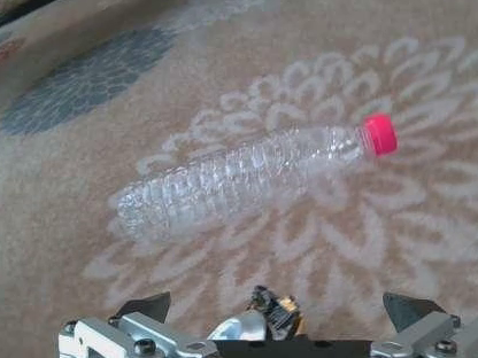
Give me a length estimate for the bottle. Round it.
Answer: I'd guess 23 centimeters.
